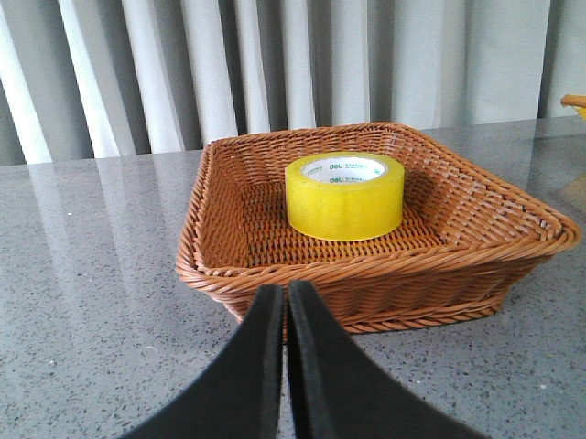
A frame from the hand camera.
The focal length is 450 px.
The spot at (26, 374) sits 0.278 meters from the camera.
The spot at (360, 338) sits 0.286 meters from the camera.
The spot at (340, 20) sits 0.687 meters from the camera.
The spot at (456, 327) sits 0.290 meters from the camera.
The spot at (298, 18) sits 0.678 meters from the camera.
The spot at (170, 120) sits 0.735 meters from the camera.
